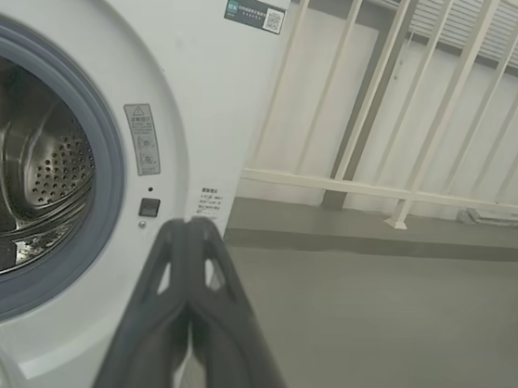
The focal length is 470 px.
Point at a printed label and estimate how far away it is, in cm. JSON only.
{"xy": [141, 123], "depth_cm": 42.7}
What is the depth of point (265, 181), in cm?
147.6
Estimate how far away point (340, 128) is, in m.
1.517
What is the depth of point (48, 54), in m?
0.386
